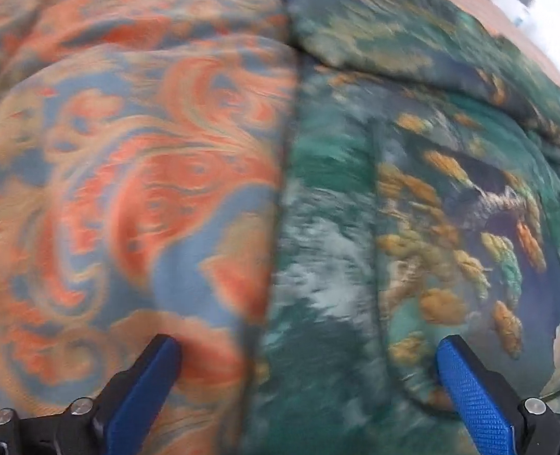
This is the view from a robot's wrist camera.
**What's the 3D distance point [61, 168] to point [136, 349]?**
8.8 centimetres

**What's the 3D distance point [492, 420] to point [213, 315]?**
9.2 centimetres

**What's the 3D distance point [499, 454] to point [439, 202]?**
12.9 centimetres

**I want the depth gap: how far behind point [61, 168] is point [439, 202]?**
3.4 centimetres

**What's the z-distance of point [209, 374] from the camera?**
9.7 centimetres

**Which is the more faraway one, point [499, 454] or point [136, 349]?**
point [136, 349]

**Depth estimate for point [492, 420], please.**
5.9 centimetres

**Is it more than 6 centimetres from the camera to point [213, 315]?**
yep

